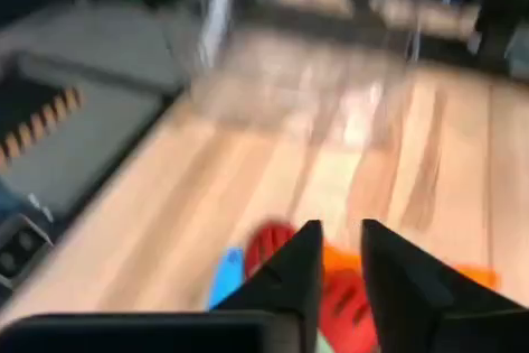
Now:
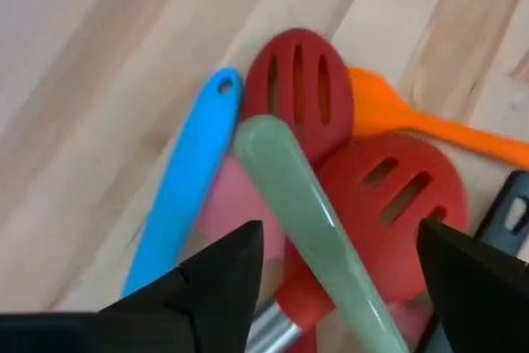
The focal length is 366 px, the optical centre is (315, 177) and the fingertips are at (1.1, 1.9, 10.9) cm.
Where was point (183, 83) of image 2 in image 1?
[208, 260]
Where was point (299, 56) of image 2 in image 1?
[274, 235]
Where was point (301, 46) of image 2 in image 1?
[274, 229]
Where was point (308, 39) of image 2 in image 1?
[277, 224]
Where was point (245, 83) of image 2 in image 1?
[245, 254]
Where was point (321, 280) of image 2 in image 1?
out of view
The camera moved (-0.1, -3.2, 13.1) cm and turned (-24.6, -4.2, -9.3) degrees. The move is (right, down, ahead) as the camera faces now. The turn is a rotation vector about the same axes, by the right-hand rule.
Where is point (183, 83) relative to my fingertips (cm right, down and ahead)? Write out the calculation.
In image 1: (208, 260)
Lens distortion: small
Without the rotation = (208, 260) rotated by (24.6, 4.2, 9.3) degrees = (237, 85)
Parallax in x = 237 - 183 = 54 px
Pixels from centre = 237 - 315 = -78 px
Depth = (focal length * move right - pixels from centre * move ahead) / parallax = (366 * (-0.1) - (-78) * 13.1) / 54 = (-36.6 - (-1021.8)) / 54 = 985.2 / 54 = 18.2 cm
Right of the camera = (x - centre x) * depth / focal length = (183 - 315) * 18.2 / 366 = -6.6 cm
Down from the camera = (y - centre y) * depth / focal length = (83 - 177) * 18.2 / 366 = -4.7 cm
From the fingertips = (right, down, depth) - fingertips = (-6.6, -4.7, 18.2) - (1.1, 1.9, 10.9) = (-7.7, -6.6, 7.3) cm
Would the fingertips close on that exact spot? no
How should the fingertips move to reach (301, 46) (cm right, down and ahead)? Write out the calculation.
In image 1: (274, 229)
Lens distortion: small
Without the rotation = (274, 229) rotated by (24.6, 4.2, 9.3) degrees = (305, 64)
Parallax in y = 64 - 46 = 18 px
Pixels from centre = 64 - 177 = -113 px
Depth = (focal length * move down - pixels from centre * move ahead) / parallax = (366 * (-3.2) - (-113) * 13.1) / 18 = (-1171.2 - (-1480.3)) / 18 = 309.1 / 18 = 17.2 cm
Right of the camera = (x - centre x) * depth / focal length = (301 - 315) * 17.2 / 366 = -0.7 cm
Down from the camera = (y - centre y) * depth / focal length = (46 - 177) * 17.2 / 366 = -6.2 cm
From the fingertips = (right, down, depth) - fingertips = (-0.7, -6.2, 17.2) - (1.1, 1.9, 10.9) = (-1.8, -8.1, 6.3) cm
Would the fingertips close on that exact spot? no
